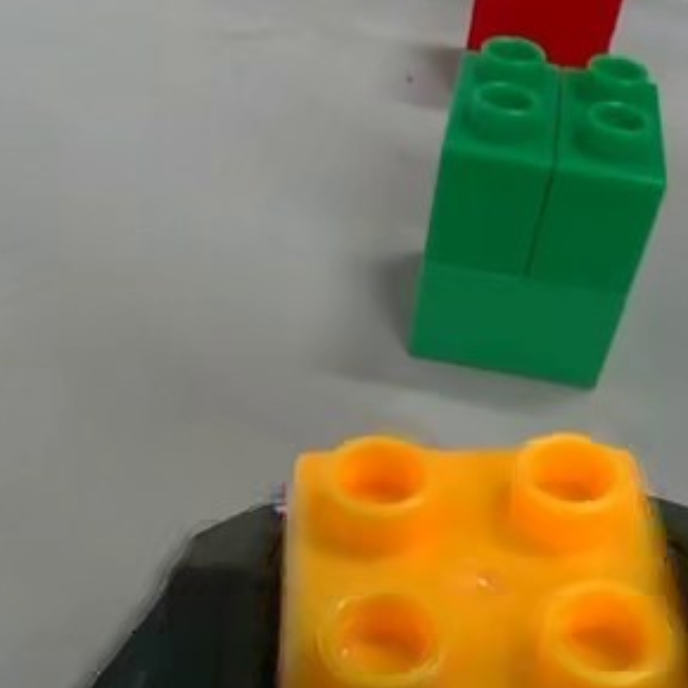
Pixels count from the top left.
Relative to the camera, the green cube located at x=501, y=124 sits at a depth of 13 cm.
